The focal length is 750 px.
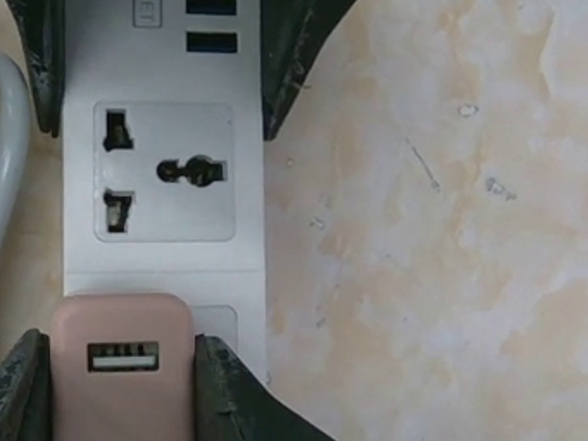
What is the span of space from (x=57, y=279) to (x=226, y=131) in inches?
2.44

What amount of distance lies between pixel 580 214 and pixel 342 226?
0.248ft

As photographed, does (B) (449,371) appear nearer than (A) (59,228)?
No

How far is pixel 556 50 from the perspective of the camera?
0.813 ft

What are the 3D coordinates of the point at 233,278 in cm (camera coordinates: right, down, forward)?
(-1.5, 1.4, 17.8)

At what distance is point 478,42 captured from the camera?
0.24m

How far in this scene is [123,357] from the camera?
0.13 m

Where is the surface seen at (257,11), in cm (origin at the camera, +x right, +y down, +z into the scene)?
(-1.0, -5.1, 18.6)

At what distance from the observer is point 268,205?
0.708 feet

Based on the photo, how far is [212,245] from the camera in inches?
6.99

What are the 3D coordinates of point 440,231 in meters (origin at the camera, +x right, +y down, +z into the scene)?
(0.042, 0.004, 0.231)

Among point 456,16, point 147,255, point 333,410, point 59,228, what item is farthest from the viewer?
point 456,16

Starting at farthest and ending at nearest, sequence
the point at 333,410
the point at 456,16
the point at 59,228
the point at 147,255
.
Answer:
the point at 456,16
the point at 333,410
the point at 59,228
the point at 147,255

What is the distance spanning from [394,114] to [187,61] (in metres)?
0.07

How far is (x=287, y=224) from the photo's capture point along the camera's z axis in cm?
21.7

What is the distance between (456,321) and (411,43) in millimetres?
83

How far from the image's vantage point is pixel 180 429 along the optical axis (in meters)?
0.13

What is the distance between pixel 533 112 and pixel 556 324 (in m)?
0.06

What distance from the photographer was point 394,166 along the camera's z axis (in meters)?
0.23

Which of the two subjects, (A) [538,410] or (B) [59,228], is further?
(A) [538,410]

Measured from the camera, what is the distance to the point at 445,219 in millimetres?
232

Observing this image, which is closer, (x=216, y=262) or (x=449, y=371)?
(x=216, y=262)

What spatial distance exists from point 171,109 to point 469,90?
101 millimetres
